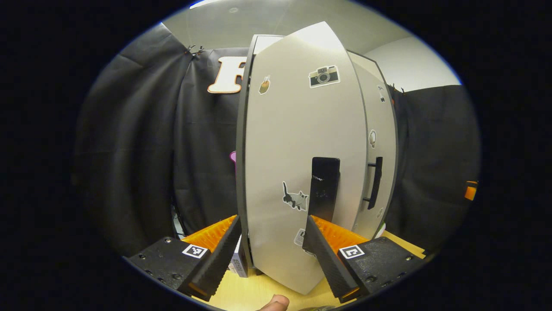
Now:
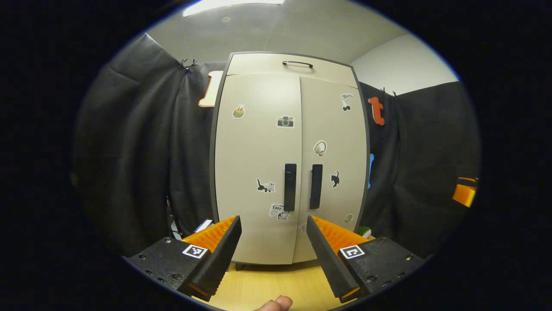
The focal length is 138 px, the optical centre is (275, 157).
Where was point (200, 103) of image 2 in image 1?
[209, 90]
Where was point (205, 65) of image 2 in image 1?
[214, 52]
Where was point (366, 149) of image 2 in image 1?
[395, 143]
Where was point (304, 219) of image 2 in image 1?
[341, 216]
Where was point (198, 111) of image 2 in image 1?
[206, 99]
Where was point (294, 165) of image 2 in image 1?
[334, 157]
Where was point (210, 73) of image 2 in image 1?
[221, 59]
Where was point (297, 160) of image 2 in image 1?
[340, 151]
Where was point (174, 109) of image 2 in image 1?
[179, 96]
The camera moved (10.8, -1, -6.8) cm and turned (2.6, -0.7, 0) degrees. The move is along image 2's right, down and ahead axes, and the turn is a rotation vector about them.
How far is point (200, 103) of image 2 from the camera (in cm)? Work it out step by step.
Match in image 1: (209, 90)
Lens distortion: too large to triangulate
Estimated depth ~ 67.1 cm
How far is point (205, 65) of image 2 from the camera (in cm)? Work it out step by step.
Match in image 1: (214, 52)
Lens distortion: too large to triangulate
Estimated depth ~ 66.6 cm
